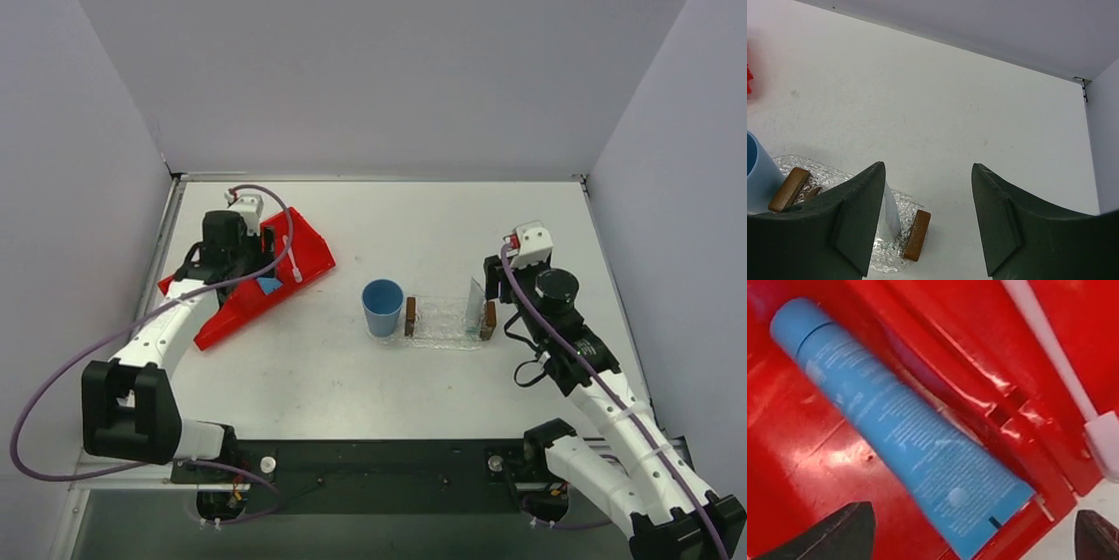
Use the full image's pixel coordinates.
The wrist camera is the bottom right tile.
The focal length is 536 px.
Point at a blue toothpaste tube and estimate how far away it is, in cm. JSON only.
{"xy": [898, 430], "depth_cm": 24.5}
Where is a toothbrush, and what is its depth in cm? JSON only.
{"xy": [1034, 314], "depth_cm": 25.5}
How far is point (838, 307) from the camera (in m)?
0.251
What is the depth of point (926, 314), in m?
0.209
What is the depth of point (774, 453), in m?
0.280
